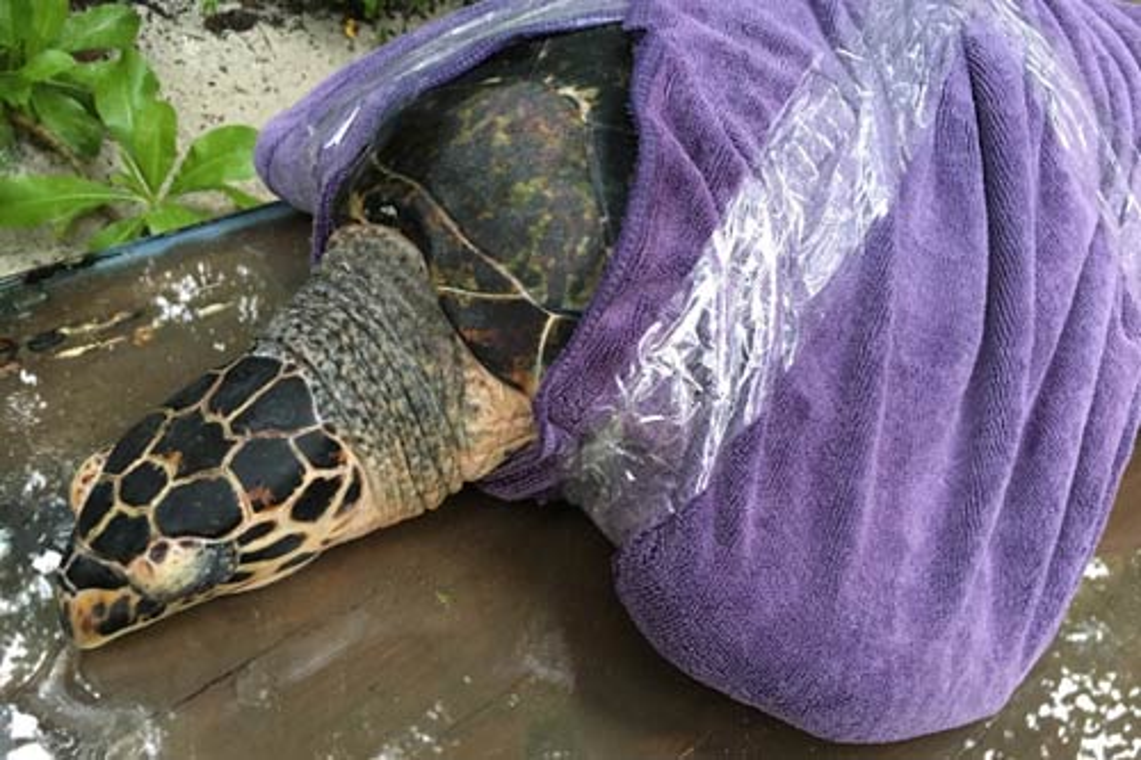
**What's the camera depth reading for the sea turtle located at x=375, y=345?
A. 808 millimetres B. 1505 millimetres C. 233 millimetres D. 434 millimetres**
A

